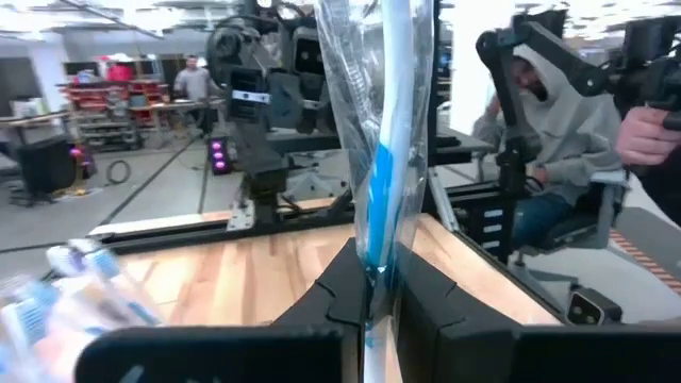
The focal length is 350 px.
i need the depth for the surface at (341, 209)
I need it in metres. 0.818 metres.
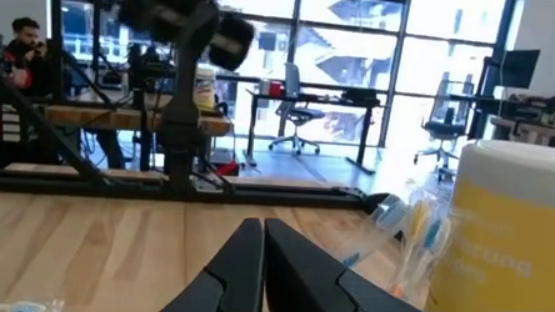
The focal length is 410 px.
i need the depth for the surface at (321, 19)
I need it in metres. 4.708 metres.
